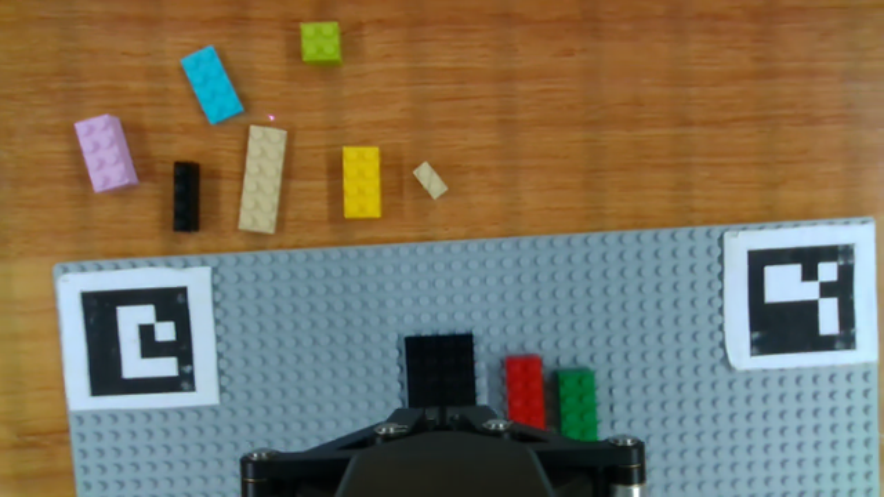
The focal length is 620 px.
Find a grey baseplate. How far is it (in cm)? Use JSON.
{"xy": [413, 298], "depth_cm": 29.2}
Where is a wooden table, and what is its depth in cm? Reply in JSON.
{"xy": [623, 124], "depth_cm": 28.7}
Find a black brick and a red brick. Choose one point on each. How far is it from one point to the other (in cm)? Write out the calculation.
Black brick: at (441, 372), depth ≈ 28.6 cm
Red brick: at (522, 391), depth ≈ 28.3 cm
Difference in the image plane ≈ 3.8 cm
Depth difference = 28.6 - 28.3 = 0.3 cm
Distance = √(difference in the image plane² + depth difference²) = √(3.8² + 0.3²) = 3.8 cm
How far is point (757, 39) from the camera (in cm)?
28.5
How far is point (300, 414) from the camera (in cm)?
29.5
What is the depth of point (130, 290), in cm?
28.9
